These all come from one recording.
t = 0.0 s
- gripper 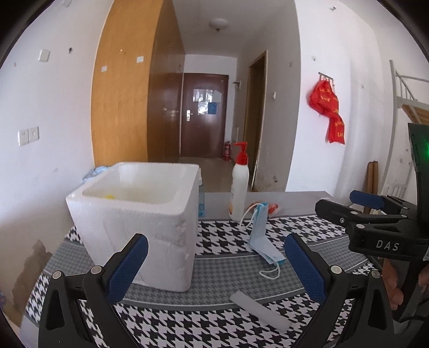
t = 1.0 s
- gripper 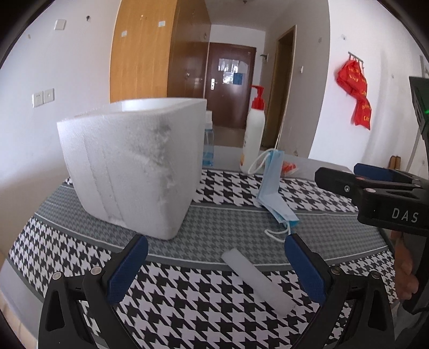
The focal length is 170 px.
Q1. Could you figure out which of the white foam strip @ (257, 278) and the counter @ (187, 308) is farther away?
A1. white foam strip

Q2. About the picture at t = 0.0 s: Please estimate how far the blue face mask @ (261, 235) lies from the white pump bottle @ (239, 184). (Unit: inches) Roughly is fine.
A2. 5

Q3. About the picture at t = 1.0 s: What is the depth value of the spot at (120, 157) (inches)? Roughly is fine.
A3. 6

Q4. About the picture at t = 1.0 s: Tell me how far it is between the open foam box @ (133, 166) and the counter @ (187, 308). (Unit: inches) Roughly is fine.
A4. 6

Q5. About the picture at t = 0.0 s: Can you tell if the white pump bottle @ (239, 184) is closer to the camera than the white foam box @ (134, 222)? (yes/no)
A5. no

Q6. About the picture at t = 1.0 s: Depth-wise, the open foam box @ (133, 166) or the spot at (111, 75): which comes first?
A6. open foam box @ (133, 166)

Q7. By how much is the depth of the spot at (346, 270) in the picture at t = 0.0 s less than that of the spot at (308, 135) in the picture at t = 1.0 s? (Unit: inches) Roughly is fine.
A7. 40

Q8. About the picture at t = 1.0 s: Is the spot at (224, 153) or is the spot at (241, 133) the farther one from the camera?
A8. spot at (241, 133)

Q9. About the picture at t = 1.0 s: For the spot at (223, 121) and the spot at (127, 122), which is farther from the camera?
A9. spot at (223, 121)

